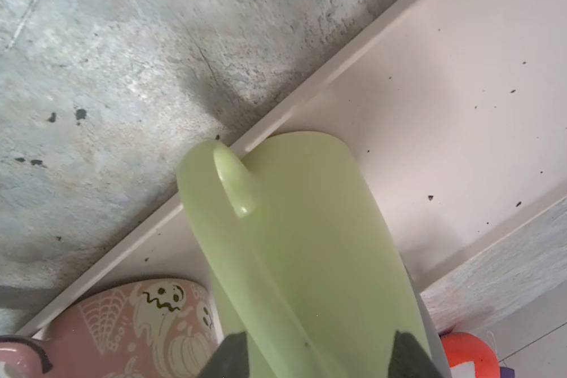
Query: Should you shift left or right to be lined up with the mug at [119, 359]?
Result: Left.
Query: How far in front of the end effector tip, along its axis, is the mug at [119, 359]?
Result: 5.1 cm.
